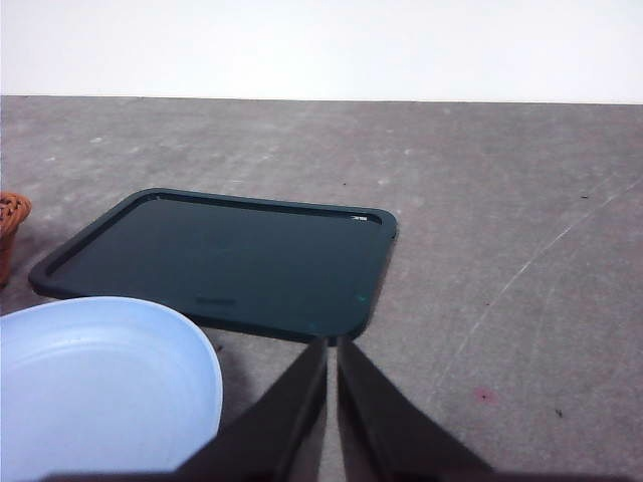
Query: How far back from the lens is the spot at column 92, row 381?
A) 142 millimetres
B) 272 millimetres
C) 74 millimetres
Result: B)
Query: Report the depth value at the spot at column 364, row 22.
A) 313 millimetres
B) 661 millimetres
Result: B)
Query: Ranking the spot at column 138, row 221 and the spot at column 93, row 189 by distance from the camera, which comes out farther?
A) the spot at column 138, row 221
B) the spot at column 93, row 189
Result: B)
